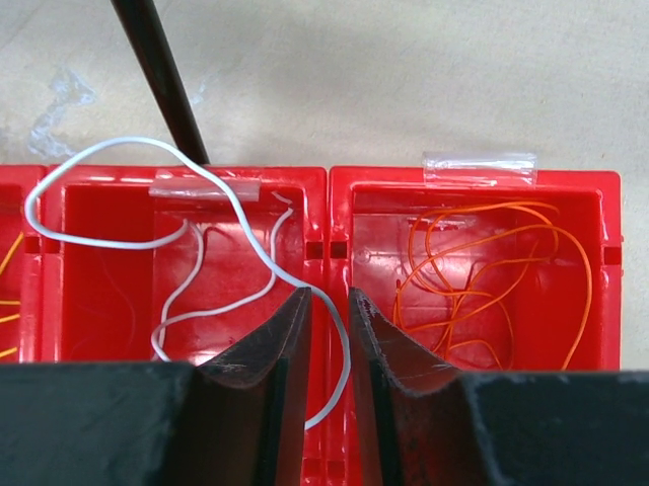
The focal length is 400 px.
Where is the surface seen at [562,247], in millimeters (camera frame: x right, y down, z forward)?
(101, -1, 174)

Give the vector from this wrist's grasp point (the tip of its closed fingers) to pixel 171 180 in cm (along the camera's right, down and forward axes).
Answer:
(-6.5, -4.6, 1.5)

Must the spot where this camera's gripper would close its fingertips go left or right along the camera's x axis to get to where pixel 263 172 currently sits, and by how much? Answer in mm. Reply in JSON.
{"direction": "left", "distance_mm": 27}

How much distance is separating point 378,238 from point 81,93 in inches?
8.17

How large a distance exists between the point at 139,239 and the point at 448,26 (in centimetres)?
22.4

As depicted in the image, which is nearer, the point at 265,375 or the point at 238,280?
the point at 265,375

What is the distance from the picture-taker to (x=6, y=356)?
0.24 m

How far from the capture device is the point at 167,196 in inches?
6.51

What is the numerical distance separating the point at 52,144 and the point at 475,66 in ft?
0.88

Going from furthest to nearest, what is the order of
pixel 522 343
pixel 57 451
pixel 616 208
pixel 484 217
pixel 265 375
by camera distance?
pixel 484 217, pixel 522 343, pixel 616 208, pixel 265 375, pixel 57 451

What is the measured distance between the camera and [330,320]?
0.16m

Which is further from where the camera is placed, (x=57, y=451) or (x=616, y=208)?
(x=616, y=208)

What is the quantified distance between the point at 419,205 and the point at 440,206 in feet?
0.04

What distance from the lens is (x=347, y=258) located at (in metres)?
0.16

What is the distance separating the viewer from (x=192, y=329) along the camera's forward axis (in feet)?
0.79

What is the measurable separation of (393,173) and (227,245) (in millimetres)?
121

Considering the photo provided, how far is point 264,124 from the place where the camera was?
24.5 centimetres

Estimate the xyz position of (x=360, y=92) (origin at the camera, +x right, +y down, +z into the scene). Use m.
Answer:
(0.017, -0.096, 0.243)

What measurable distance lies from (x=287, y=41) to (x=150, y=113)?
9.7cm

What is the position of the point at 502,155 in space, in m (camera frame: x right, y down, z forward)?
(0.069, -0.038, 0.162)

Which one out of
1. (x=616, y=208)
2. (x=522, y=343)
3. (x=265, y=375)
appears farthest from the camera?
(x=522, y=343)

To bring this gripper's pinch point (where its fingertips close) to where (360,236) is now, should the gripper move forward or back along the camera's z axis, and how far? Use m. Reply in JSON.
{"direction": "forward", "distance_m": 0.089}

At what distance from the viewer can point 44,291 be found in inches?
6.55

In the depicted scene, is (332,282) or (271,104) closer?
(332,282)

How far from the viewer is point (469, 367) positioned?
234 millimetres

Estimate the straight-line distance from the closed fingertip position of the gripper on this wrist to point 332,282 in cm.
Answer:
1.3

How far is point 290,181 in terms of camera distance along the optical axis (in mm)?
164
